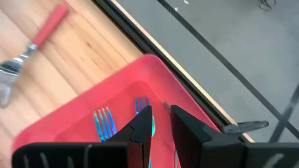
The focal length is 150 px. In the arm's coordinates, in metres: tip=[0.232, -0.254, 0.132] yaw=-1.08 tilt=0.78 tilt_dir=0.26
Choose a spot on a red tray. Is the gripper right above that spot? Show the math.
Red tray: pixel (70, 116)
Going straight down, the gripper lands at: (136, 130)
Gap right in the picture ≈ -0.097 m
Gap up in the picture ≈ 0.016 m
Picture right, in the arm's axes = (cos(yaw), sin(yaw)) = (cos(-1.08), sin(-1.08)) = (0.471, -0.882)
Picture up, in the arm's axes = (-sin(yaw), cos(yaw)) = (0.882, 0.471)
Move = gap right × picture right + gap up × picture up = -0.097 × (0.471, -0.882) + 0.016 × (0.882, 0.471) = (-0.032, 0.093) m
Target = tip + move = (0.232, -0.254) + (-0.032, 0.093) = (0.200, -0.161) m
Distance to move = √((-0.032)² + 0.093²) = 0.098 m
Lined up (within 0.02 m)? 0.098 ≥ 0.02, so no
